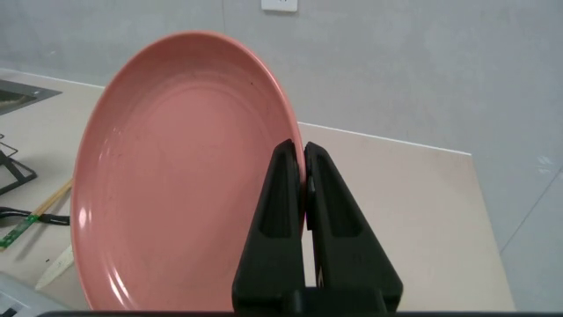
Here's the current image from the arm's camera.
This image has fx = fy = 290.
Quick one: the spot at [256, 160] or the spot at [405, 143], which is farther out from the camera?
It would be the spot at [405, 143].
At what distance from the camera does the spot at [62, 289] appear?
I'd say 379 millimetres.
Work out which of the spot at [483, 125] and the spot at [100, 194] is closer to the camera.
The nearer one is the spot at [100, 194].
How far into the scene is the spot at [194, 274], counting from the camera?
Around 154 millimetres.
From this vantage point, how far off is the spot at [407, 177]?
That's 562 millimetres.
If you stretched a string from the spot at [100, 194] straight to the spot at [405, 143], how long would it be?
631 millimetres or so.
